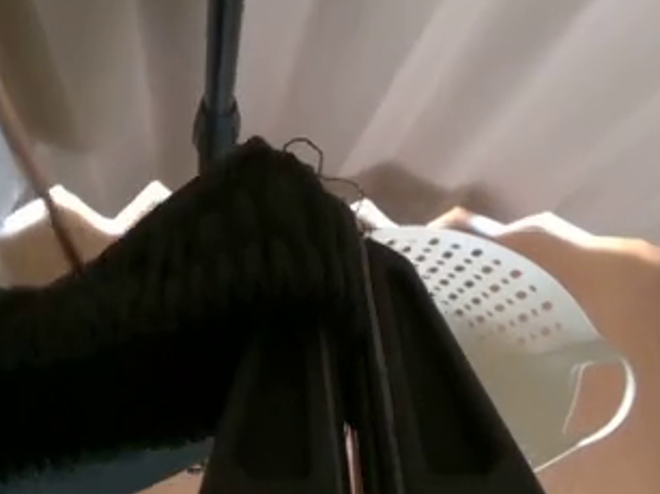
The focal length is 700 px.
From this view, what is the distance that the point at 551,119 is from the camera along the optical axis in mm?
1053

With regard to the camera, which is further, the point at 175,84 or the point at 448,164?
the point at 448,164

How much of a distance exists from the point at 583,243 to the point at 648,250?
0.15 m

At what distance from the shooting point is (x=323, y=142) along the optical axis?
3.695 feet

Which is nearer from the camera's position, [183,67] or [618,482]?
[183,67]

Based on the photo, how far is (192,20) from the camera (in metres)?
0.83

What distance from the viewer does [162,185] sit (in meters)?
1.31

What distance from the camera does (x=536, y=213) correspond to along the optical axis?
56.80 inches

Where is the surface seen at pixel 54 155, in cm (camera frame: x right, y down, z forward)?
(-42.8, -14.0, 108.4)

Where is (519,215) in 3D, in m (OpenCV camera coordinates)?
(0.376, -0.058, 1.448)

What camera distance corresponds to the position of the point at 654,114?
1054 mm

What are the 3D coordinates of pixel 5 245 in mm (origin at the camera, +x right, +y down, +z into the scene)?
(-601, -1, 1275)

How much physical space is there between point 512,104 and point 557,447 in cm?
48.9

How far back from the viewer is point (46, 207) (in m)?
1.31

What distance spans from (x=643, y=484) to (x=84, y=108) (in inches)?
47.54

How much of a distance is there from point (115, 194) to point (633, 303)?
3.566 feet

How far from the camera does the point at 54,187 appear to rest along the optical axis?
4.364ft

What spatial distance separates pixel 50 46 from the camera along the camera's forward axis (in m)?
0.79

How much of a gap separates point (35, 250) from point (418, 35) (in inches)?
32.62

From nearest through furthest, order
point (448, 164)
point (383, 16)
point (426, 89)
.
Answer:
1. point (383, 16)
2. point (426, 89)
3. point (448, 164)

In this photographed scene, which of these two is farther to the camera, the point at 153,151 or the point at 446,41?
the point at 153,151

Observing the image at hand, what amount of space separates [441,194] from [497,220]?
188mm

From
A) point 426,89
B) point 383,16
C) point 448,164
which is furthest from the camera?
point 448,164
